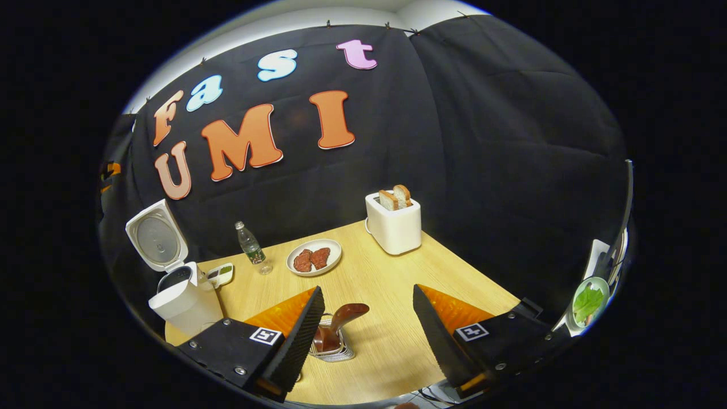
closer: the white toaster at (394, 225) or pixel (379, 311) = pixel (379, 311)
closer: the wooden table at (398, 273) or the small white dish at (222, 274) = the wooden table
closer: pixel (451, 93) or the plastic bottle at (250, 245) = the plastic bottle at (250, 245)
closer: pixel (469, 187) or pixel (374, 219) = pixel (374, 219)
closer: pixel (289, 117) or pixel (479, 242) = pixel (289, 117)
pixel (238, 226) distance from viewpoint = 18.9 inches
distance the plastic bottle at (250, 245) to the small white dish at (222, 274) = 10.9 inches
